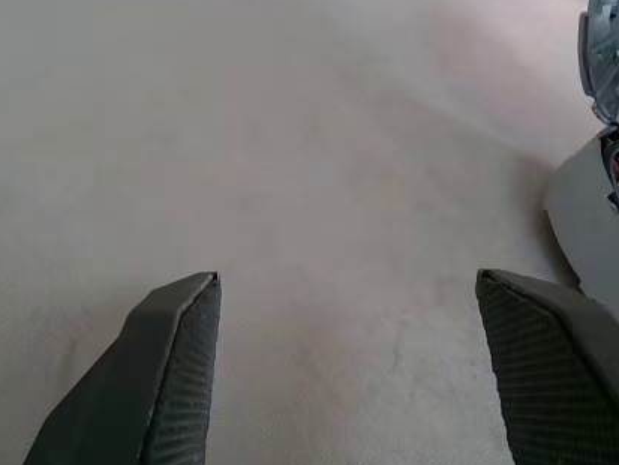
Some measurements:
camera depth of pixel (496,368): 9.6 centimeters.
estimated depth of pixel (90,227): 11.7 centimeters.
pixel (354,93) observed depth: 19.2 centimeters.
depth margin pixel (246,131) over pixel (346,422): 3.9 centimeters.
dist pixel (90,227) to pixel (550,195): 14.4 centimeters.
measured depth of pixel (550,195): 19.3 centimeters.
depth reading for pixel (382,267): 14.9 centimeters.
